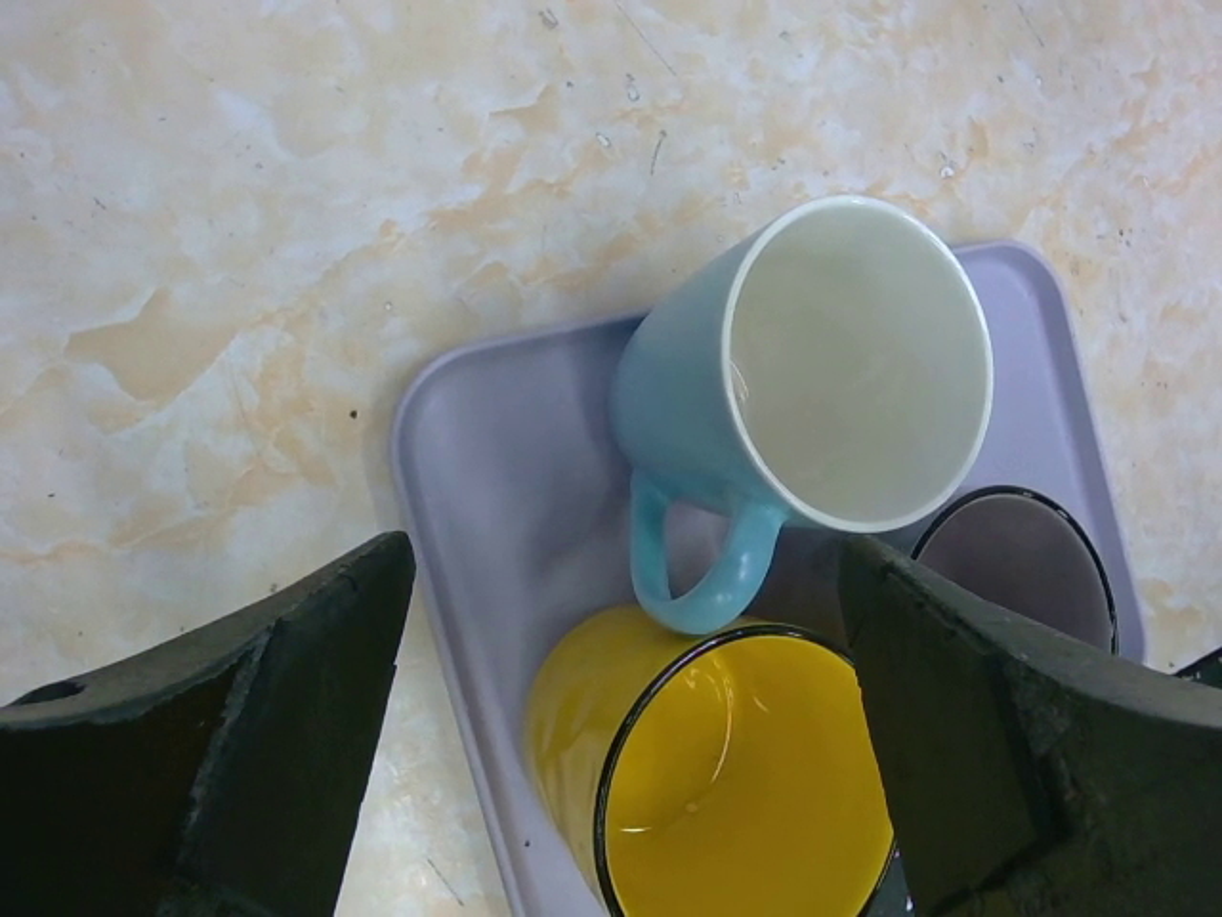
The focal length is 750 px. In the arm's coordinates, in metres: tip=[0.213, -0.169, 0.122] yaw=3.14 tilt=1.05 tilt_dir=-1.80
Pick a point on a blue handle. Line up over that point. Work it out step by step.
Blue handle: pixel (732, 581)
Going straight down, the gripper lands at: (515, 558)
Gap right in the picture ≈ 0.032 m
Gap up in the picture ≈ -0.006 m
Picture right, in the arm's axes = (cos(yaw), sin(yaw)) = (cos(3.14), sin(3.14)) = (-1.000, 0.002)
Picture up, in the arm's axes = (-sin(yaw), cos(yaw)) = (-0.002, -1.000)
Move = gap right · picture right + gap up · picture up = 0.032 · (-1.000, 0.002) + (-0.006) · (-0.002, -1.000) = (-0.032, 0.006) m
Target = tip + move = (0.213, -0.169) + (-0.032, 0.006) = (0.181, -0.163) m
Length of the move = √((-0.032)² + 0.006²) = 0.033 m
Lined up before the move (within 0.02 m)? 0.033 ≥ 0.02, so no
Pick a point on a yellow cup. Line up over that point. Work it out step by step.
Yellow cup: pixel (701, 765)
Going straight down, the gripper lands at: (515, 558)
Gap right in the picture ≈ 0.064 m
Gap up in the picture ≈ -0.071 m
Picture right, in the arm's axes = (cos(yaw), sin(yaw)) = (cos(3.14), sin(3.14)) = (-1.000, 0.002)
Picture up, in the arm's axes = (-sin(yaw), cos(yaw)) = (-0.002, -1.000)
Move = gap right · picture right + gap up · picture up = 0.064 · (-1.000, 0.002) + (-0.071) · (-0.002, -1.000) = (-0.064, 0.071) m
Target = tip + move = (0.213, -0.169) + (-0.064, 0.071) = (0.149, -0.098) m
Length of the move = √((-0.064)² + 0.071²) = 0.096 m
Lined up before the move (within 0.02 m)? 0.096 ≥ 0.02, so no
